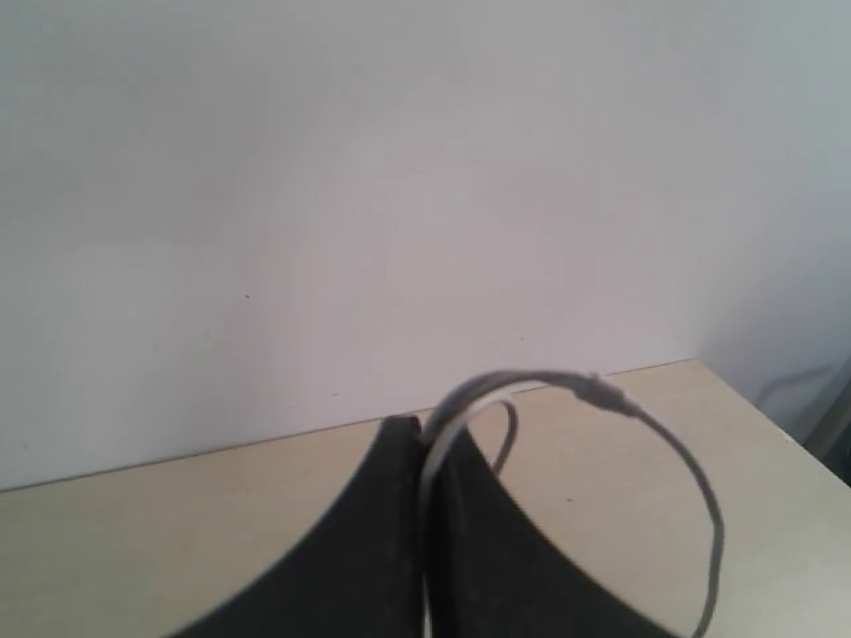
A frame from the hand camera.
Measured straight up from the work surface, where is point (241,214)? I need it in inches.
9.4 in
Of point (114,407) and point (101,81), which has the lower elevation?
point (114,407)
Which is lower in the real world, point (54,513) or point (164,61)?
point (54,513)
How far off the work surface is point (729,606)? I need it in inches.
0.0 in
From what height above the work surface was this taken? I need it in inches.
18.2 in
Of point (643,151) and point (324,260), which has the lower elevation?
point (324,260)
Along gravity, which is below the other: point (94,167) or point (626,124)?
point (94,167)
